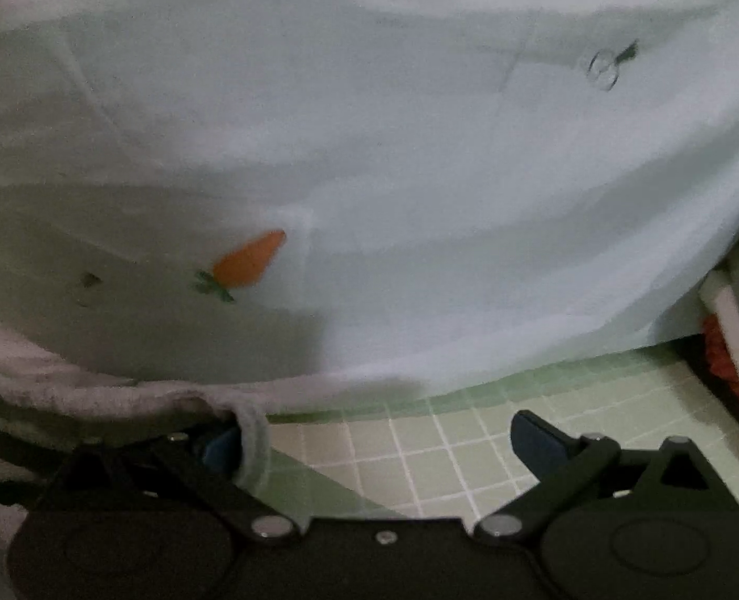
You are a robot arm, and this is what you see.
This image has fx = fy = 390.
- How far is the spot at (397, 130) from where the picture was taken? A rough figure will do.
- 21 cm.
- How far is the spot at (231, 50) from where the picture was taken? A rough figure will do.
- 17 cm.
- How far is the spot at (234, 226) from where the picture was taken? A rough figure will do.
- 23 cm.
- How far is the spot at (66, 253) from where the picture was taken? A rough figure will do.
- 22 cm.
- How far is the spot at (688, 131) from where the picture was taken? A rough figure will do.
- 22 cm.
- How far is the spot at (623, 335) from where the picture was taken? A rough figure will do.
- 35 cm.
